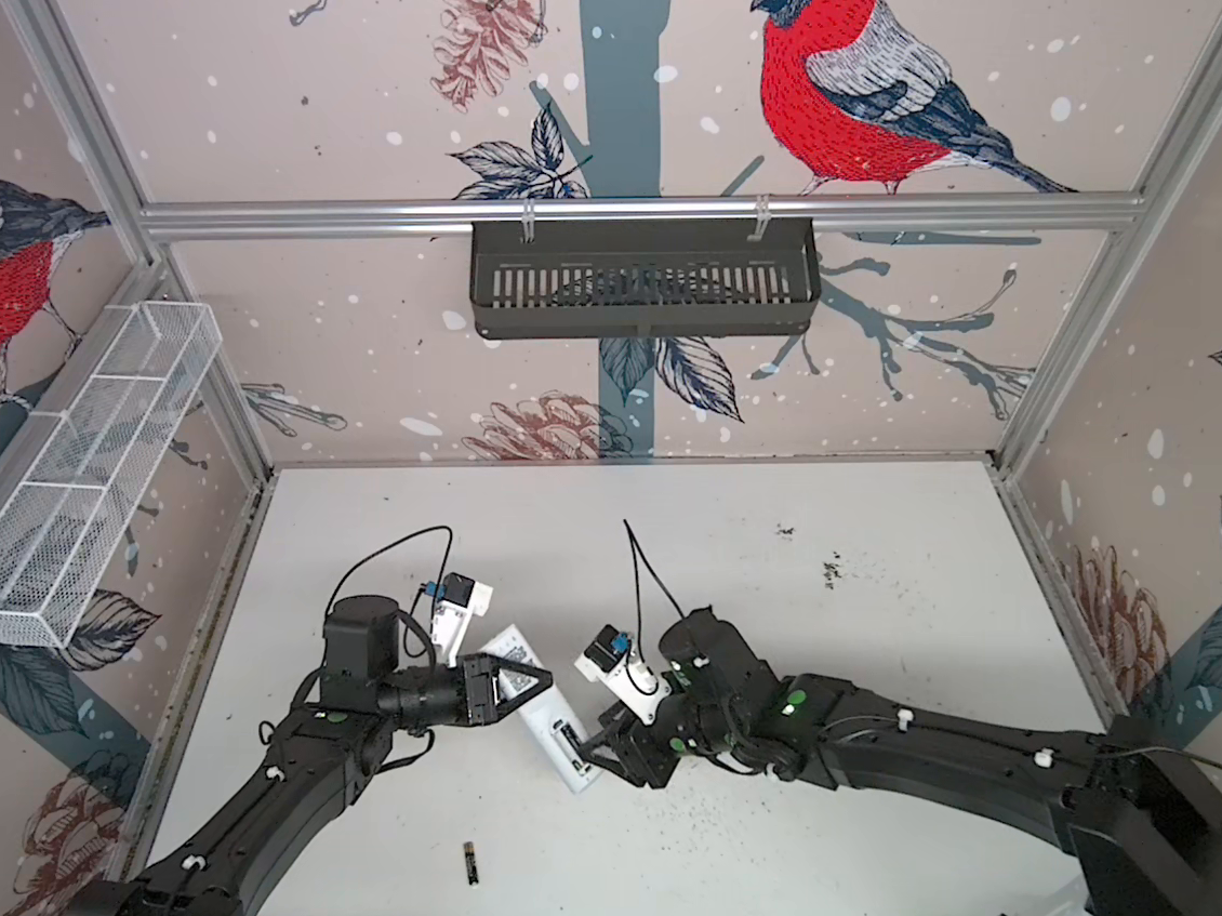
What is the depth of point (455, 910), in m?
0.820
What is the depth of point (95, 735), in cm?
90.0
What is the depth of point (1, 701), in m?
0.764
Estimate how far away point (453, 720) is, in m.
0.749
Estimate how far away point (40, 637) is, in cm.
66.3
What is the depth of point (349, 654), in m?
0.675
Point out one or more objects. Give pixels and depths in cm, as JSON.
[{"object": "white wire mesh basket", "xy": [44, 565], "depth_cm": 73.2}]
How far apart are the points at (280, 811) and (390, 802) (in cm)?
39.5
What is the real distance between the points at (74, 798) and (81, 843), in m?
0.053
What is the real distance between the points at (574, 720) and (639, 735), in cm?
10.6
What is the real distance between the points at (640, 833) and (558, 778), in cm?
14.2
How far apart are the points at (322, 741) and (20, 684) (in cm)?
40.1
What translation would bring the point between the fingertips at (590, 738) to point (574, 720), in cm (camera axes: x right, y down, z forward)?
-1.7, -2.0, -0.7
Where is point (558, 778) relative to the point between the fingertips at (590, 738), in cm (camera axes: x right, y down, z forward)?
-3.3, 3.7, -1.4
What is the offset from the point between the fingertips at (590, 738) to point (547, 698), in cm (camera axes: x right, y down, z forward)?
-4.4, -4.5, -1.6
